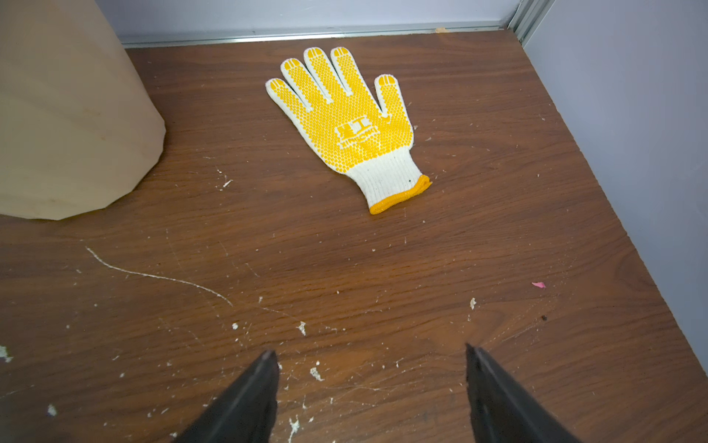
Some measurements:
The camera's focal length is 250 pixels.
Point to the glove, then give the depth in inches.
(x=344, y=119), 11.6 inches
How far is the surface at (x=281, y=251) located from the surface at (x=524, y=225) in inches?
10.6
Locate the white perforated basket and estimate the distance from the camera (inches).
not visible
